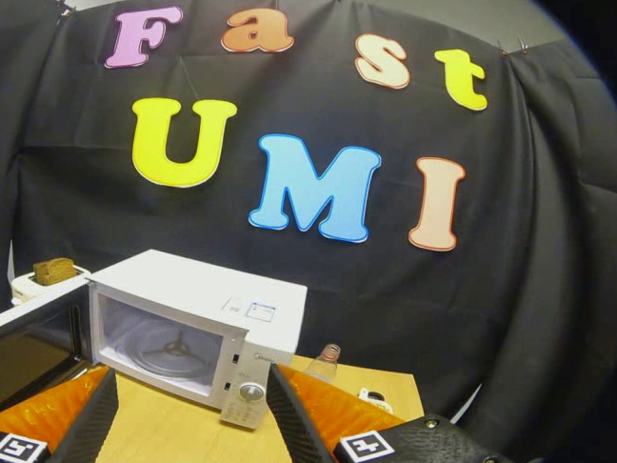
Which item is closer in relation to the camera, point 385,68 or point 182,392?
point 182,392

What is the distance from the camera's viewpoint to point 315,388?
122 mm

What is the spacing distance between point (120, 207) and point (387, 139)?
0.87 meters

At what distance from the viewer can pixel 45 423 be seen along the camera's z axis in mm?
53

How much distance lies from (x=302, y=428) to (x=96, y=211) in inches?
39.39

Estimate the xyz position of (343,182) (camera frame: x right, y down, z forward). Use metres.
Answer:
(0.106, -0.155, 0.864)

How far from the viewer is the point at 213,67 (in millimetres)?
811

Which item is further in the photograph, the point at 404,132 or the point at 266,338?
the point at 404,132

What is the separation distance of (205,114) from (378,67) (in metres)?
0.59

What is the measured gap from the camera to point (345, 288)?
2.894ft

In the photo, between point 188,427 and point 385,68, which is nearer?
point 188,427

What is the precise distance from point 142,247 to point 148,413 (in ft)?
2.01

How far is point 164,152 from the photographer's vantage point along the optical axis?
2.697ft

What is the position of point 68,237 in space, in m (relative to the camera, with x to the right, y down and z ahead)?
(-0.773, 0.016, 0.763)

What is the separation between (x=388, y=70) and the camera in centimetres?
84.4

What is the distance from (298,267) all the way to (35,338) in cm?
69.6

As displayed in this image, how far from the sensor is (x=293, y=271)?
879 mm

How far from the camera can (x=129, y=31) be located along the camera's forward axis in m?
0.75

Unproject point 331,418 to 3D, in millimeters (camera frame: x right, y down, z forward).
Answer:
(17, 78, 96)

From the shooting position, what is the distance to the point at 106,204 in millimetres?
814

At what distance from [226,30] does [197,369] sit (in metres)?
1.12
